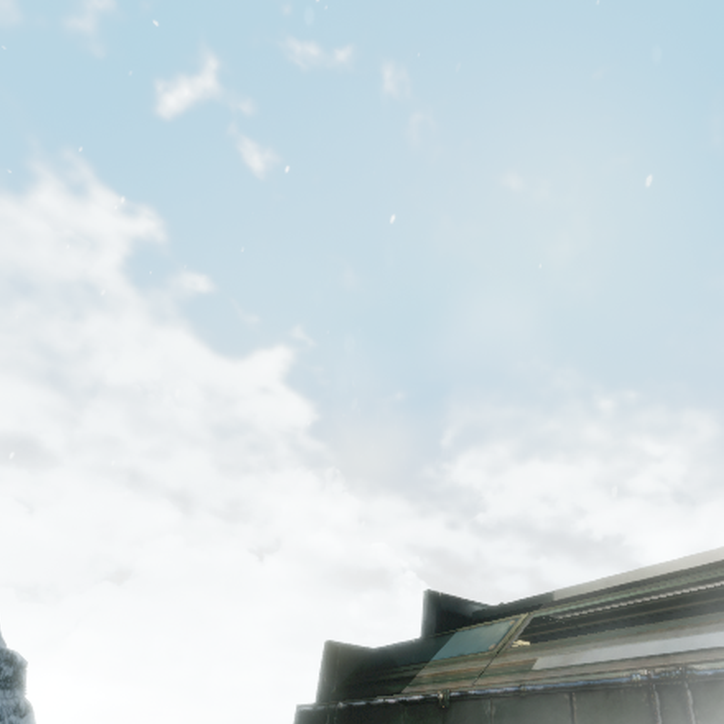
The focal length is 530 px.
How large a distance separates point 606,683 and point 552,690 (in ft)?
1.71

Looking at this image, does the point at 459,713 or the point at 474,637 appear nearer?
the point at 459,713

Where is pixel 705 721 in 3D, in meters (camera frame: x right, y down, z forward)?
(2.01, 2.11, 2.70)

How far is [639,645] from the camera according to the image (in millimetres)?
3721

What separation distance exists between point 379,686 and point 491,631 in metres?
1.76

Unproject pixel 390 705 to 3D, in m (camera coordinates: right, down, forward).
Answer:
(0.35, 3.75, 5.43)

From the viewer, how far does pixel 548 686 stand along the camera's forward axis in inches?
147

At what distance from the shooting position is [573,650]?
4298mm

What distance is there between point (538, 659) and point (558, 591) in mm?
3685

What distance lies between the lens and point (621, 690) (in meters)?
3.22

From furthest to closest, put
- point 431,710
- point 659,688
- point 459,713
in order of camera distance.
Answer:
point 431,710 > point 459,713 > point 659,688

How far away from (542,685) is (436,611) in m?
5.65

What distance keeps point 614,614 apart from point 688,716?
2816 mm

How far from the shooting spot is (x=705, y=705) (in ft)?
8.97

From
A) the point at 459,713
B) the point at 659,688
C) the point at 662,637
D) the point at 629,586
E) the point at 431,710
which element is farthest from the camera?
the point at 629,586

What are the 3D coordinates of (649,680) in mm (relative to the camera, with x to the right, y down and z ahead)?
(1891, 2098, 3084)

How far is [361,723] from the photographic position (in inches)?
228

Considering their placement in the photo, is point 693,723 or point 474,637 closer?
point 693,723

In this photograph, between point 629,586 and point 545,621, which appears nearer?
point 545,621

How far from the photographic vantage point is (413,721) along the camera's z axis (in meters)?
4.98

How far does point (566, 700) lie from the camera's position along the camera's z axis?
356cm

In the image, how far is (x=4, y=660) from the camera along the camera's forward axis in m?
10.2

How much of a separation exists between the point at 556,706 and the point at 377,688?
355cm
